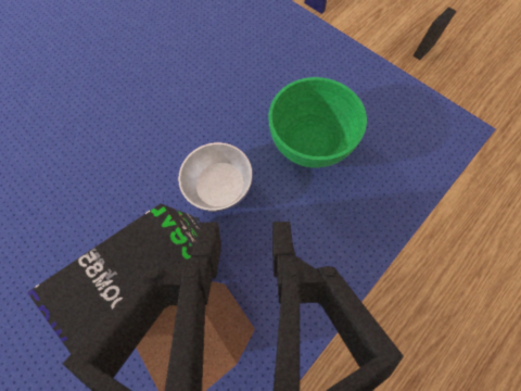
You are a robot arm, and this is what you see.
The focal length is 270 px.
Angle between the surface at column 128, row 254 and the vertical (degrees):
75
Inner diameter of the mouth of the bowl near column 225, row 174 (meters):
0.09
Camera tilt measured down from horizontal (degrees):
70
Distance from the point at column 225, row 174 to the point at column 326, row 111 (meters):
0.17
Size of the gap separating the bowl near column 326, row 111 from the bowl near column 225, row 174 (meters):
0.04
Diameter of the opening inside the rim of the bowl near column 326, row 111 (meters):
0.11
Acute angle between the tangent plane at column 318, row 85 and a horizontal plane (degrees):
84
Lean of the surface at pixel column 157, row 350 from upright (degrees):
90
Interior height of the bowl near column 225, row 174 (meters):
0.03
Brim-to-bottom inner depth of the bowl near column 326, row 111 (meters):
0.06
